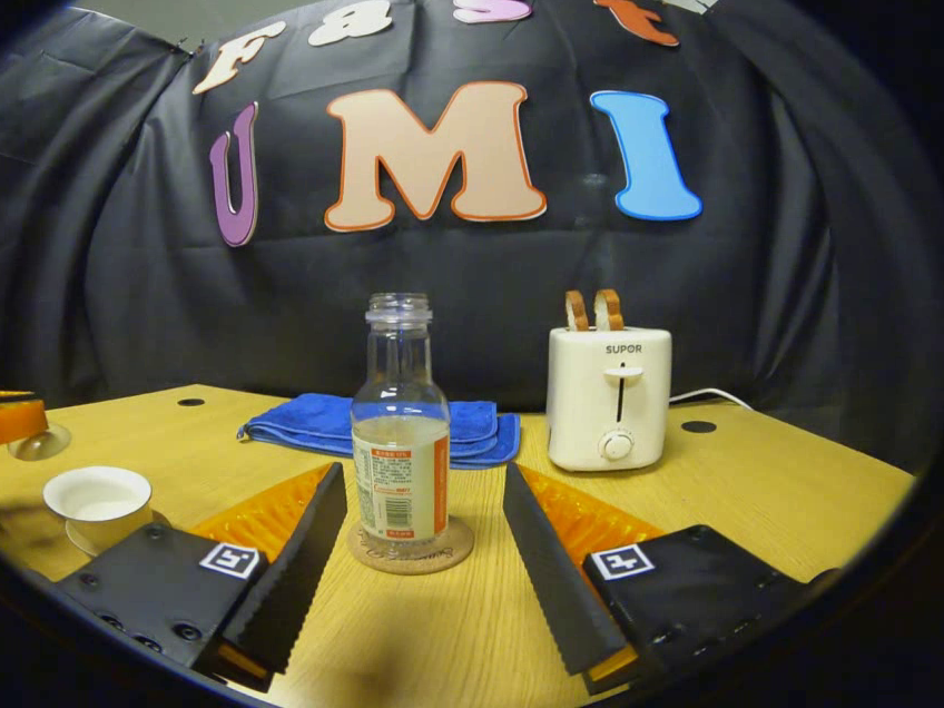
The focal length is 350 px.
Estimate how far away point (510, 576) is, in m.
0.170
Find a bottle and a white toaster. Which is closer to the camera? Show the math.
Bottle: at (400, 403), depth: about 18.8 cm
White toaster: at (607, 386), depth: about 29.5 cm
Depths: 18.8 < 29.5
Closer to the camera: bottle
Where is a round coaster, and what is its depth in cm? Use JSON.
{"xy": [454, 544], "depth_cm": 20.8}
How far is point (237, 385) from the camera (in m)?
0.682
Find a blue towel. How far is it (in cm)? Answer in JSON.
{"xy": [311, 422], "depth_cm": 44.6}
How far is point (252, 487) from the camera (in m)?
0.283
